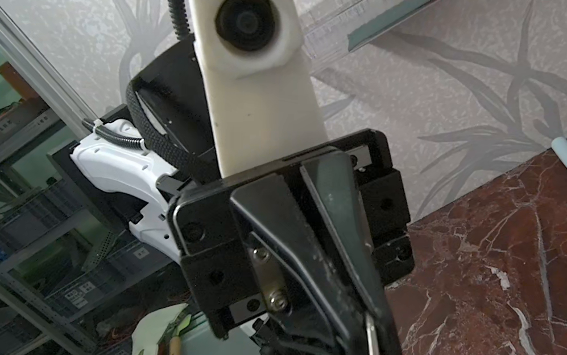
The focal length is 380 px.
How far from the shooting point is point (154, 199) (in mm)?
347

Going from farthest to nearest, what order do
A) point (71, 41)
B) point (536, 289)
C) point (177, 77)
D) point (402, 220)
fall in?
point (71, 41) → point (536, 289) → point (177, 77) → point (402, 220)

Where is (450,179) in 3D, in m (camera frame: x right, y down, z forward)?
(0.345, 0.006, 0.743)

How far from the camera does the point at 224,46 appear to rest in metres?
0.15

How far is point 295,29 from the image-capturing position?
0.15 meters

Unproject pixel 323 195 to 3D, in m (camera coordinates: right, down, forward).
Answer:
(0.016, 0.006, 0.145)

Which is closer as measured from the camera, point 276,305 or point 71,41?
point 276,305

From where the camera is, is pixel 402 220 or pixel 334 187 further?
pixel 402 220

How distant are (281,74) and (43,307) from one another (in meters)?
2.97

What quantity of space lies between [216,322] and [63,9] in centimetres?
72.1

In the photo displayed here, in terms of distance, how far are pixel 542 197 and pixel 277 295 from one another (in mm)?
551

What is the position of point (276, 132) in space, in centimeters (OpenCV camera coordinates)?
(-0.2, -1.9, 17.6)

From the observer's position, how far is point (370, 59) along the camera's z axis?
2.221 ft

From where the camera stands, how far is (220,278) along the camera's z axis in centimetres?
18.2

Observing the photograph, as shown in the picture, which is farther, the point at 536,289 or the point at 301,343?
the point at 536,289

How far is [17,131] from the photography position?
88.53 inches

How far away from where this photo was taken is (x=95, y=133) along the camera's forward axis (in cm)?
47.3

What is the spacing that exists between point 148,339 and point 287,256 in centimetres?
90.7

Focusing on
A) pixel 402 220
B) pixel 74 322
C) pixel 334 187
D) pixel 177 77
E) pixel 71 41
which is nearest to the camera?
pixel 334 187

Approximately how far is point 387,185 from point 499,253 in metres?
0.43

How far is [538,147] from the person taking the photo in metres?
0.68

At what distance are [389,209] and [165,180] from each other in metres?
0.21

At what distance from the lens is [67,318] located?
270.2cm
